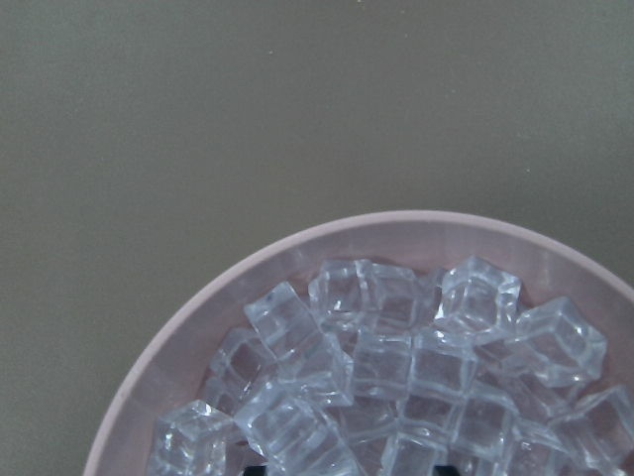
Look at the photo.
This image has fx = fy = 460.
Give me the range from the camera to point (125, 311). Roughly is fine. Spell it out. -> two hundred thirty-four millimetres
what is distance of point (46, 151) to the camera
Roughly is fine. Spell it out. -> two hundred forty-four millimetres
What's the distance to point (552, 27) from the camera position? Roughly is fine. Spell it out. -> two hundred fifty-eight millimetres
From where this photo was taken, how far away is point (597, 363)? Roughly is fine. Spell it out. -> one hundred sixty millimetres
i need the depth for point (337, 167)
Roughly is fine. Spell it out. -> two hundred forty-five millimetres
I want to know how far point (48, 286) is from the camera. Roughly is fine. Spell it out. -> two hundred thirty-five millimetres
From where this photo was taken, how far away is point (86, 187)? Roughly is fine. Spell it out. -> two hundred forty-two millimetres
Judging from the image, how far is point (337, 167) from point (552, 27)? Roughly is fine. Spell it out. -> one hundred forty-six millimetres
